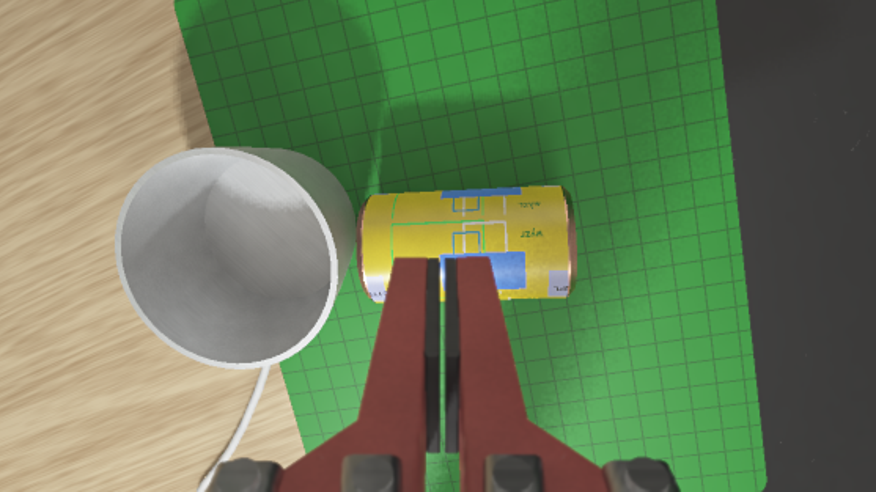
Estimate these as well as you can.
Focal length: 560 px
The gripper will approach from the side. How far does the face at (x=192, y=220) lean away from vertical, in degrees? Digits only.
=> 8
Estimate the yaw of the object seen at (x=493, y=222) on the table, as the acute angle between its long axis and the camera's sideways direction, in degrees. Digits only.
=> 4
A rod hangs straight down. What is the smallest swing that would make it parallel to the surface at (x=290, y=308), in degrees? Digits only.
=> 8
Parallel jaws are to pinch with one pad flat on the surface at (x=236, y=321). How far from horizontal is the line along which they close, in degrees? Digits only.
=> 7
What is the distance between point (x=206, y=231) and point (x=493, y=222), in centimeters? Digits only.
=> 20.4
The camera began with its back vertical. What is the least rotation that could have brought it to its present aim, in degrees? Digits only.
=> 72
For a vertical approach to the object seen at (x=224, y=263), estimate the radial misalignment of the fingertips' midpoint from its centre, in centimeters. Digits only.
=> 14.8
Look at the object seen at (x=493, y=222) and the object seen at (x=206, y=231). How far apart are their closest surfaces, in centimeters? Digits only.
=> 0.7
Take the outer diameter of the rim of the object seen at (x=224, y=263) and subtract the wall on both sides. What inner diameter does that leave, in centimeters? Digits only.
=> 12.0
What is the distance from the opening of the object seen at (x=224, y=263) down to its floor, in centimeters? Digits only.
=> 7.3
